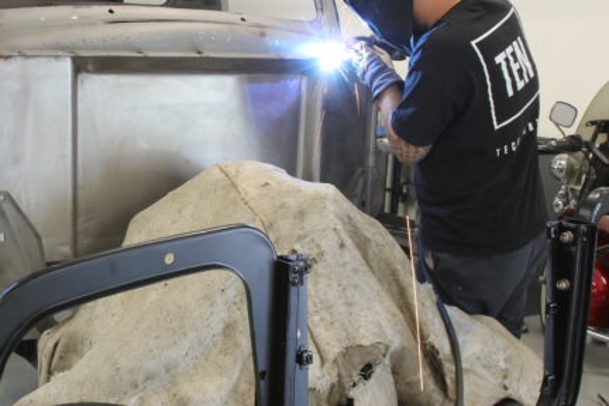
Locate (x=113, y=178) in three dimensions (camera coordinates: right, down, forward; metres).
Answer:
(-0.69, -0.09, 2.63)

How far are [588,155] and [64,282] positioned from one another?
143 inches

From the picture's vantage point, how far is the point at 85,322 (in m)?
2.13

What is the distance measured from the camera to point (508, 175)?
8.26 ft

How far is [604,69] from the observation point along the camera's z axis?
211 inches

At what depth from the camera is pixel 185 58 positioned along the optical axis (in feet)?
8.81

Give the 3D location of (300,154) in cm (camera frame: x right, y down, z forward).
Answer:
(-2, -20, 310)

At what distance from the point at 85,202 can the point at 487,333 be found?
4.55 ft

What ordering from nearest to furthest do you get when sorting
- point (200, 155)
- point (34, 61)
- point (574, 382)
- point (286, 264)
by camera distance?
point (286, 264) < point (574, 382) < point (34, 61) < point (200, 155)

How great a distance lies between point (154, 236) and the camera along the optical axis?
2302mm

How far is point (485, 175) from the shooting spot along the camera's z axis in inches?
97.1

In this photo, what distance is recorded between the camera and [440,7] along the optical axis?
8.34 feet

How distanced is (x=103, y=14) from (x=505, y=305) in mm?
1761

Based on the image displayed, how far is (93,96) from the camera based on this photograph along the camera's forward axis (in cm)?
252

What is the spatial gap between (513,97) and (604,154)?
1.86 m

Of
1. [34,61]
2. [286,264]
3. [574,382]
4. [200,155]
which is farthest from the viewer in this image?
[200,155]

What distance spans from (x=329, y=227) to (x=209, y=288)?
1.21 feet

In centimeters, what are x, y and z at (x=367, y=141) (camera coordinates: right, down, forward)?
(27, -27, 330)

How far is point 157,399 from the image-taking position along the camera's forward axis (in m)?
1.79

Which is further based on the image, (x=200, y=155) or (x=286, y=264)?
(x=200, y=155)

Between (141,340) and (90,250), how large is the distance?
0.83 meters

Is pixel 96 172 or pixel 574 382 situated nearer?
pixel 574 382

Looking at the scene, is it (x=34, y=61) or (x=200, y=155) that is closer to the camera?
(x=34, y=61)
